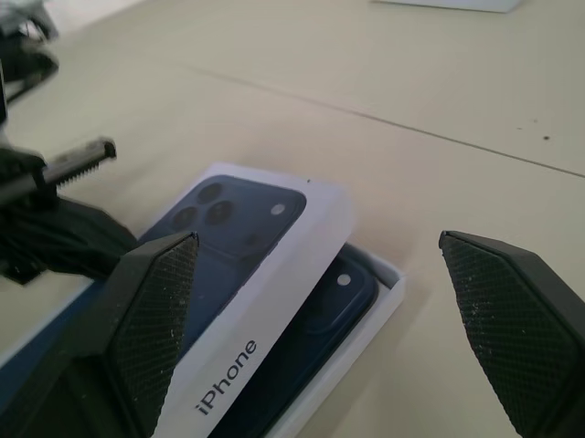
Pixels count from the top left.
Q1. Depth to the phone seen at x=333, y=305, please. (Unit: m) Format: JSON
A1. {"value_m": 0.162}

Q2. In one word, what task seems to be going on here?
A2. Unboxing

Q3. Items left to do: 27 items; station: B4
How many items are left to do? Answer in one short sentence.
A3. There are 27 items left to do.

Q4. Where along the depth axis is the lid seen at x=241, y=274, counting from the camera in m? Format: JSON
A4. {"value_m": 0.153}

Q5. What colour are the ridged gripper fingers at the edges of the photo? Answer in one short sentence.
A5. The ridged gripper fingers are black.

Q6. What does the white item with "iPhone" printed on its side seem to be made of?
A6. Stiff white cardboard

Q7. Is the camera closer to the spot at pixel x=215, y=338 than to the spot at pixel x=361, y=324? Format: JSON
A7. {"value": true}

